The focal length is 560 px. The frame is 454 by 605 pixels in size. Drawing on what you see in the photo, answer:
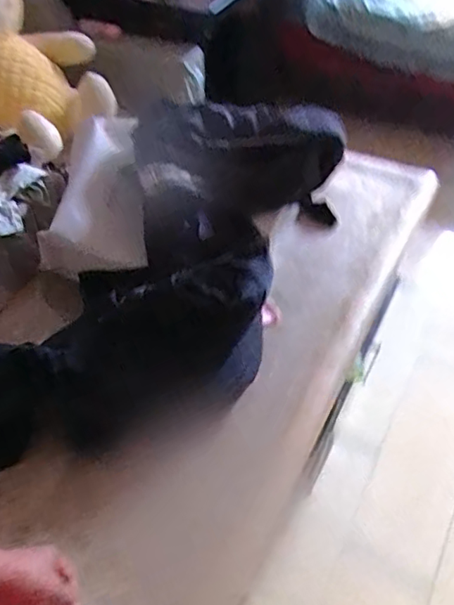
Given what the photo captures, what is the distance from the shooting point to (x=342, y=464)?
1.39 m

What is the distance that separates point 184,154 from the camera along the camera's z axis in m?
1.13

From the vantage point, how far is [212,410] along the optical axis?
95.0 cm

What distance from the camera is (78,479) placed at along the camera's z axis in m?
0.90

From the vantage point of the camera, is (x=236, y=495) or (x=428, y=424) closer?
(x=236, y=495)

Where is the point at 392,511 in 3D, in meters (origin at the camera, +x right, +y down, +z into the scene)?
(0.386, 0.492, 1.335)

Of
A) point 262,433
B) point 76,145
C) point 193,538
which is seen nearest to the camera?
point 193,538

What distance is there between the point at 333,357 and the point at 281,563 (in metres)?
0.48

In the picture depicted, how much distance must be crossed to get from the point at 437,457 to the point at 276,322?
0.63 m

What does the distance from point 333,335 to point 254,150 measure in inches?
15.72

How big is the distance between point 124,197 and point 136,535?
0.65 metres

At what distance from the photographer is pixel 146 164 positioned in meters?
1.13

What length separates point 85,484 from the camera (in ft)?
2.93

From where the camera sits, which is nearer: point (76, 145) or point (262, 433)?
point (262, 433)

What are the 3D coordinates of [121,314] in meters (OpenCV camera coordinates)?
(-0.178, 0.020, 0.929)

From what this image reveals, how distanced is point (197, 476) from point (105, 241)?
1.642 ft

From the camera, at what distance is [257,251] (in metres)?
1.04

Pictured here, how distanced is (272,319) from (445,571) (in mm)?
683

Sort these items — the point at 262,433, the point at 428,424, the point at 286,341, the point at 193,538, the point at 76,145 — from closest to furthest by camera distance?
the point at 193,538 → the point at 262,433 → the point at 286,341 → the point at 76,145 → the point at 428,424

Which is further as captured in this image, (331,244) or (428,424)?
(428,424)

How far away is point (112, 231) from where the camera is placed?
3.657 ft

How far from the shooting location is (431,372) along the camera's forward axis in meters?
1.59

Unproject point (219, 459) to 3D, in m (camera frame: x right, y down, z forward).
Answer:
(-0.012, 0.258, 0.910)
